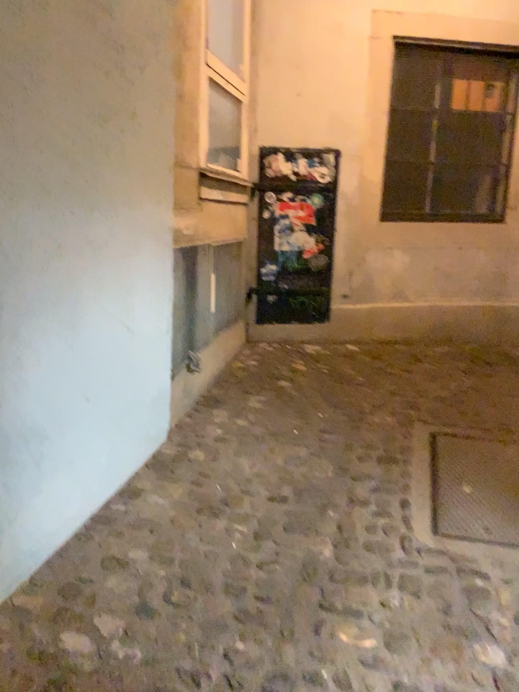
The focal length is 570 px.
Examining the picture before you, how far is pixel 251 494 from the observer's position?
2.36 m

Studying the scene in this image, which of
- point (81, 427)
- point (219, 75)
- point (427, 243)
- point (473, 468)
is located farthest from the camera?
point (427, 243)

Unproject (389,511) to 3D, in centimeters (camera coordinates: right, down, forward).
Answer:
(52, 68, 227)

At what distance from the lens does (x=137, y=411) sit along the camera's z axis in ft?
7.81

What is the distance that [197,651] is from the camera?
1592mm

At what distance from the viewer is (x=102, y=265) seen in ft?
6.62

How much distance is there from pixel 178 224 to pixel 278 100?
1.80 meters

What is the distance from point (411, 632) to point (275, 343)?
8.94 feet

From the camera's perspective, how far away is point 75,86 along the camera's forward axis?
1762mm

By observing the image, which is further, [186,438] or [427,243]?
[427,243]

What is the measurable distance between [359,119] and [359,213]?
654 millimetres

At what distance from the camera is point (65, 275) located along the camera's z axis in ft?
5.97

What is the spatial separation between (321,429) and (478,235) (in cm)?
235

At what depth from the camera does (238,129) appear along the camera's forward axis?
3.85 m

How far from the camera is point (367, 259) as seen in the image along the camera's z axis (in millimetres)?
4285

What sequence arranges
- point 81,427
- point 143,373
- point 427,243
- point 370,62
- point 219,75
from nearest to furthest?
1. point 81,427
2. point 143,373
3. point 219,75
4. point 370,62
5. point 427,243

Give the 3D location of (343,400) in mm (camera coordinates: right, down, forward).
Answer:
(505, 367, 3404)

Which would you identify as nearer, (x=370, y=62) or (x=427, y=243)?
(x=370, y=62)

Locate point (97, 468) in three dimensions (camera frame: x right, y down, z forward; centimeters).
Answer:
(-59, 48, 210)

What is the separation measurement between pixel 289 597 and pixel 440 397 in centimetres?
201

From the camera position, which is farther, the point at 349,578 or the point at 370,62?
the point at 370,62

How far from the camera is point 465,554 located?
2004 mm

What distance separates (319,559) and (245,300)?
236 cm
